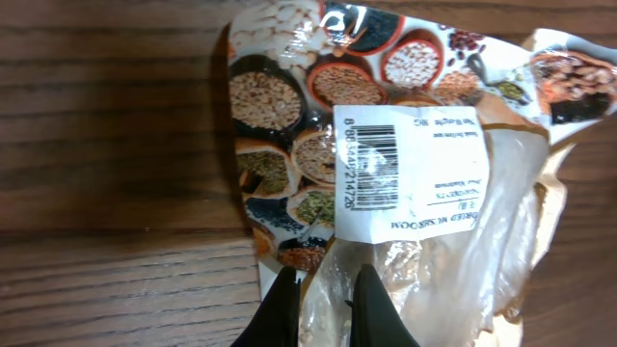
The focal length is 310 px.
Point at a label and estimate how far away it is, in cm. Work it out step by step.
Position in the image: (412, 155)
Edge pixels: (412, 107), (412, 239)
Apparent span = 239 - 107 = 132 px
Real span ≈ 4.0 cm
Distance = focal length × real span / apparent span = 310 × 4.0 / 132 = 9.4 cm
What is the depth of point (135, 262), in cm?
9.7
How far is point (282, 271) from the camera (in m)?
0.09
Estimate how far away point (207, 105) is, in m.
0.09
